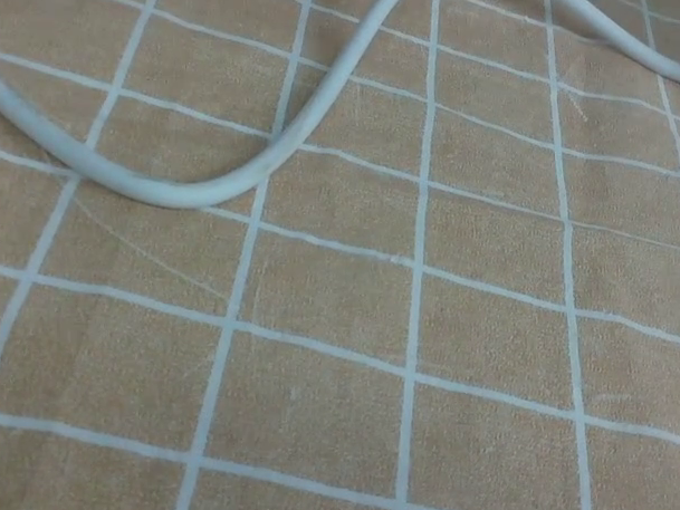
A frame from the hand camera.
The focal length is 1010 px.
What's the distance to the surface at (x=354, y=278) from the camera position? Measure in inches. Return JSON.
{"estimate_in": 10.8}
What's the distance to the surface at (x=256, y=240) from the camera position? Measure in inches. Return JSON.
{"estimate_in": 10.6}
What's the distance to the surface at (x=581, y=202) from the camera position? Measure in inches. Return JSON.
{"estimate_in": 13.2}
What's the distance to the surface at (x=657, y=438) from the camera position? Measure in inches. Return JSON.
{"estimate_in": 10.8}
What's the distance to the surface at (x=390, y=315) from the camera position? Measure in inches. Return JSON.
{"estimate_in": 10.6}
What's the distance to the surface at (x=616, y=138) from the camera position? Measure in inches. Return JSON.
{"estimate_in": 14.5}
